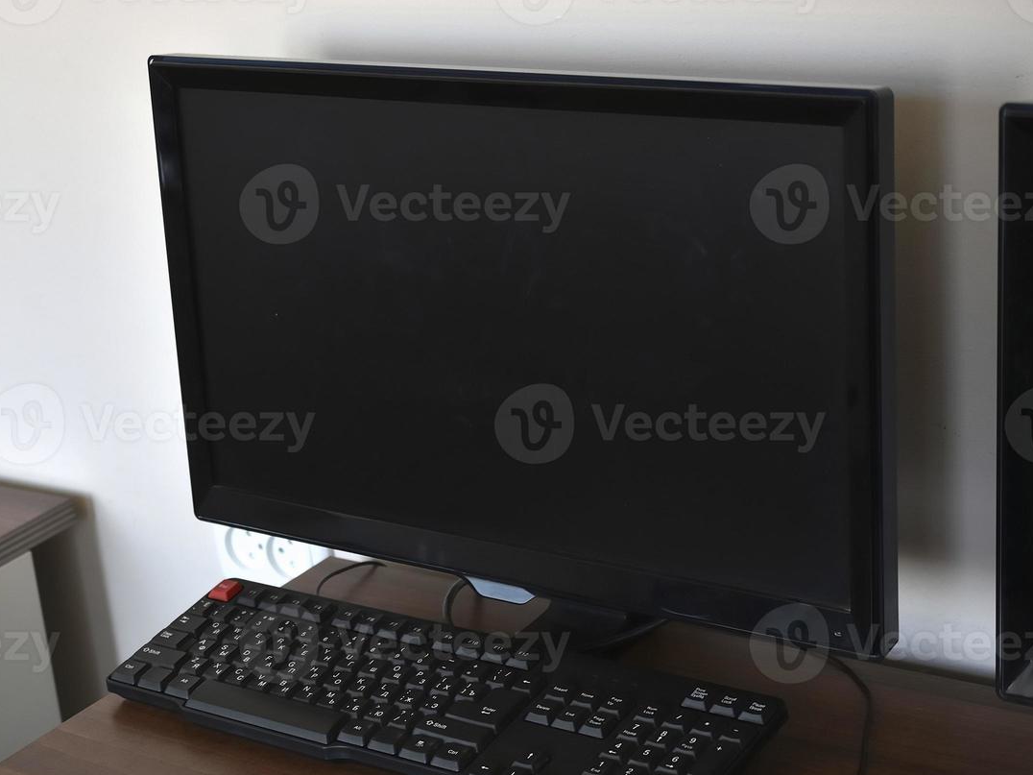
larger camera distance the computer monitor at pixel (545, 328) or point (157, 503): point (157, 503)
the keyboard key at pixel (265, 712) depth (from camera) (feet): 4.8
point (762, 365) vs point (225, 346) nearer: point (762, 365)
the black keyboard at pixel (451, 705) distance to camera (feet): 4.8
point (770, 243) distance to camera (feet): 4.4
